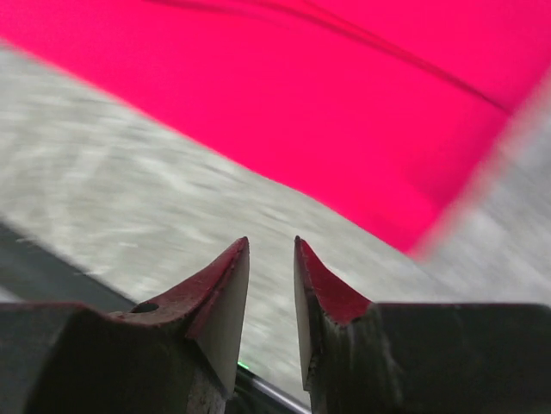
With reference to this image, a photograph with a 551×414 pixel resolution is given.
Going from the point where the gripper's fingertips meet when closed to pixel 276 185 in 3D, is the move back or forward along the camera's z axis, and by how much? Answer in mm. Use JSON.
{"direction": "forward", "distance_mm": 121}

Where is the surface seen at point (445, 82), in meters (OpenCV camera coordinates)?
(0.100, -0.076, 0.206)

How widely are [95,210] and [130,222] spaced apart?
4.1 cm

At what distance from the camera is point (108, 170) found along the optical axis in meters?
0.315

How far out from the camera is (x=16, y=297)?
0.447 m

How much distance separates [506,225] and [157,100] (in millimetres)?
276

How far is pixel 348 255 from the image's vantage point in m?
0.277

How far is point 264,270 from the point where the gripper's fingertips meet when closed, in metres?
0.165

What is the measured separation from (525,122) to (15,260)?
1.763ft

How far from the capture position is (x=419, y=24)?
0.198 metres

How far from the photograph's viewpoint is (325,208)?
266 millimetres

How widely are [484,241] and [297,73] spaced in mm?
177

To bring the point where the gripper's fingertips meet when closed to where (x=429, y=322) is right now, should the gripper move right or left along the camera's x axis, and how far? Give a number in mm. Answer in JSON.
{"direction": "right", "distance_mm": 20}

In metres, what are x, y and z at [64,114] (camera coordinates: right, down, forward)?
(-0.198, -0.082, 0.303)

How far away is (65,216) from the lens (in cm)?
35.8

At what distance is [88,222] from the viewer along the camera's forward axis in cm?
35.2

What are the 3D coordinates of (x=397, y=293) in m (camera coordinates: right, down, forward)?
(0.095, 0.073, 0.278)

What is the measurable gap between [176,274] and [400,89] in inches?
10.53

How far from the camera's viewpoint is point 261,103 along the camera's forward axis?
246mm

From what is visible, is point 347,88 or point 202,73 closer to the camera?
point 347,88

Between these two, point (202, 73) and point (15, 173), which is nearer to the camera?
point (202, 73)

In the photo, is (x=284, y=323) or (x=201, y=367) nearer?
(x=201, y=367)

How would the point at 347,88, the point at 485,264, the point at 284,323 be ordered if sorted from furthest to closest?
the point at 284,323 → the point at 485,264 → the point at 347,88

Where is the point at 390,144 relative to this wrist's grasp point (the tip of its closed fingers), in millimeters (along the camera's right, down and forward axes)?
(79, -60, 82)

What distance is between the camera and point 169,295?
0.285ft

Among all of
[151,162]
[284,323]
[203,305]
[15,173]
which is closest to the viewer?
[203,305]

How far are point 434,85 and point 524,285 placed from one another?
0.525 feet
